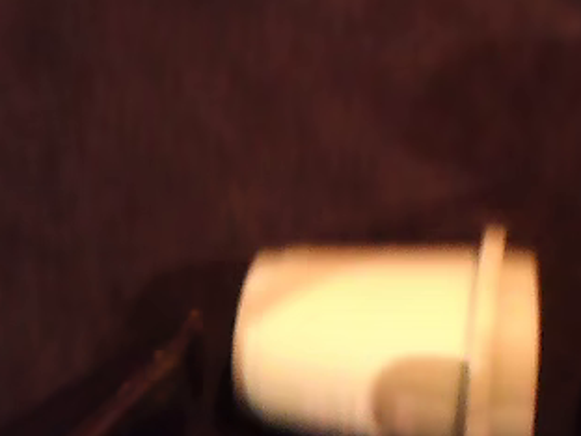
Depth-wise, of the point at (339, 286) and the point at (371, 218), the nearer is the point at (339, 286).
Depth-wise, of the point at (520, 60) and the point at (518, 287), the nearer is the point at (518, 287).
Measured in 3D, the distance from the point at (518, 287) to the point at (371, 218) is 4.4 centimetres.
The distance from the camera to the point at (237, 231) is 15.9 centimetres.
The distance of the point at (423, 125) from the point at (520, 60) is about 3.0 centimetres.
distance from the point at (237, 231) to the point at (339, 286) is roughly 3.5 centimetres
